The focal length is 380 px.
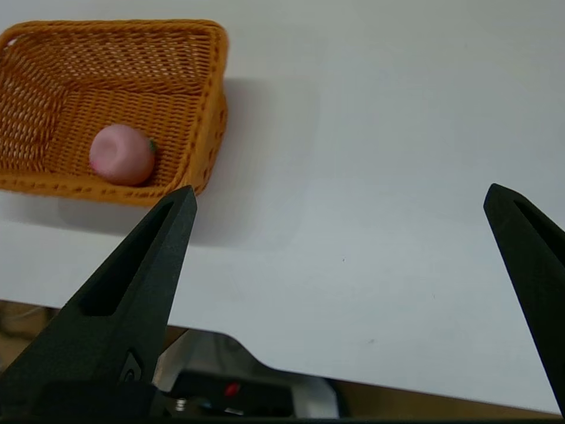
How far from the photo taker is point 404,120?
14.52 inches

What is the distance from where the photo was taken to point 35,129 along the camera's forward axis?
39.8 centimetres

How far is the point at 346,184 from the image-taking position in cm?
36.0

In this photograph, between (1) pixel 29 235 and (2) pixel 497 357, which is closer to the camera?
(2) pixel 497 357

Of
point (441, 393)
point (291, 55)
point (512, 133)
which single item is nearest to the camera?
point (441, 393)

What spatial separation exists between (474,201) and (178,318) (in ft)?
0.958

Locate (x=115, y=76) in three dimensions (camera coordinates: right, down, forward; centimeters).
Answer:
(-18.0, -14.6, 40.0)

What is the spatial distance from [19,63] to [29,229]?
17.5 centimetres

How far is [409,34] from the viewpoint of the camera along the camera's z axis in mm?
390

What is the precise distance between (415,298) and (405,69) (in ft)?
0.735

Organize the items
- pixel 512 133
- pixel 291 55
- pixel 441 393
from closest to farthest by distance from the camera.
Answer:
pixel 441 393 < pixel 512 133 < pixel 291 55

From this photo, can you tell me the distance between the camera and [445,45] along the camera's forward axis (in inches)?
15.06

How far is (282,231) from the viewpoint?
35.6 centimetres

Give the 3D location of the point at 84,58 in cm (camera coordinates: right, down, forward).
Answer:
(-20.6, -16.1, 38.1)

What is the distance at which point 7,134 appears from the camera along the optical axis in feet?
1.225

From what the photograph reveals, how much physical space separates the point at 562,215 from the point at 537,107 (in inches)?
4.19

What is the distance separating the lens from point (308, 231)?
35.3 centimetres

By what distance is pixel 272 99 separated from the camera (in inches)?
15.32

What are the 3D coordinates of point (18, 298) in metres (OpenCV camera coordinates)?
(-0.274, 0.090, 0.368)

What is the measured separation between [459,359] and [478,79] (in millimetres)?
265

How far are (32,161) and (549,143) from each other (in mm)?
525

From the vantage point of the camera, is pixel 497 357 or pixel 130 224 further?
pixel 130 224

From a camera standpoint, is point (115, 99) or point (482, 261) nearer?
point (482, 261)
